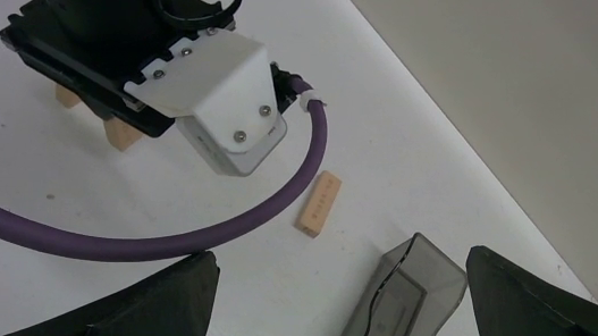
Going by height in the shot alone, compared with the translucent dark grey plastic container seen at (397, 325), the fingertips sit higher.
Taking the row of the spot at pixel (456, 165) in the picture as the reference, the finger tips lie below it.
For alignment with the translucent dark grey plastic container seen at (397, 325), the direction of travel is right.
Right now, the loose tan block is 330 millimeters from the gripper tips.
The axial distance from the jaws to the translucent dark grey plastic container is 126 millimeters.
